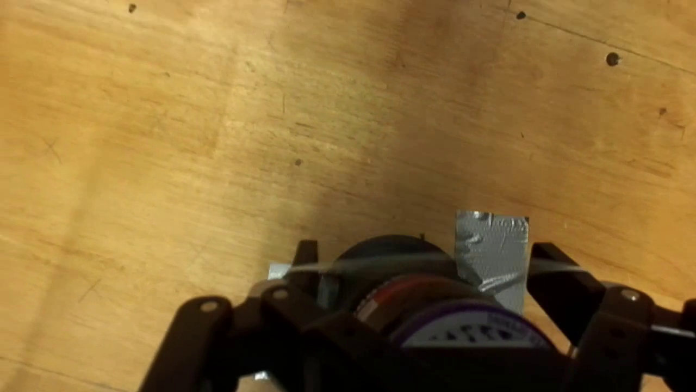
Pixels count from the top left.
Tell me the distance from the viewpoint to pixel column 92, row 176.
A: 109.7 centimetres
B: 234.6 centimetres
C: 51.3 centimetres
D: 24.0 centimetres
D
Tell me the distance from the viewpoint to pixel column 296, row 41.
A: 10.3 centimetres
B: 25.7 centimetres
C: 16.3 centimetres
D: 6.6 centimetres
B
Tell me the distance from the viewpoint to pixel column 65, row 295.
A: 15.2 centimetres
B: 23.2 centimetres
B
